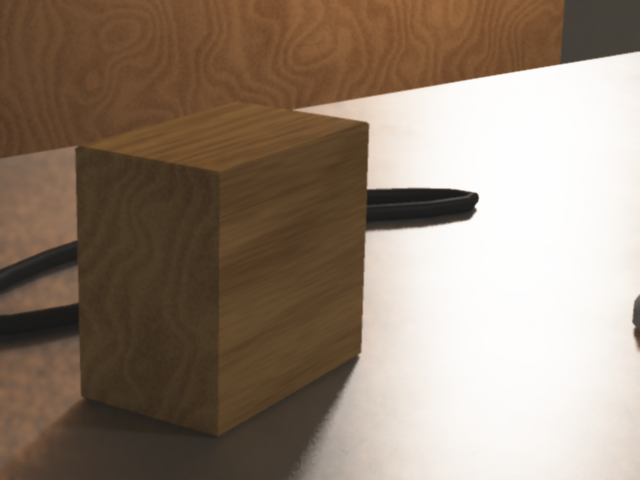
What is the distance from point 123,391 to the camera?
13.56 inches

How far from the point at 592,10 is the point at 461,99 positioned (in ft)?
9.966

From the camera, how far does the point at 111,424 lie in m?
0.339

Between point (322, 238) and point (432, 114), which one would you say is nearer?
point (322, 238)

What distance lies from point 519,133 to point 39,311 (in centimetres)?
29.2

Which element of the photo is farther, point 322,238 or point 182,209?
point 322,238

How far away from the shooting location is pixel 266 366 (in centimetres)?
34.5

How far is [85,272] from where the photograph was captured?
1.122 ft

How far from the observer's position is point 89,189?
0.335 m

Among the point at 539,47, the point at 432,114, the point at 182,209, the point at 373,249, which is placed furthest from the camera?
the point at 539,47

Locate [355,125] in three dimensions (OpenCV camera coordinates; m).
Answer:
(0.008, -0.027, 0.361)

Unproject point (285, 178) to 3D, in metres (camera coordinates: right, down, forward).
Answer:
(-0.008, -0.014, 0.338)

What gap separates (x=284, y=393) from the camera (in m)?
0.354

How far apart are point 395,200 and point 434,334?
126mm

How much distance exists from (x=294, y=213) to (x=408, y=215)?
161 mm

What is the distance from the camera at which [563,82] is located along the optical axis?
0.742 metres

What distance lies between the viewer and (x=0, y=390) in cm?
35.6
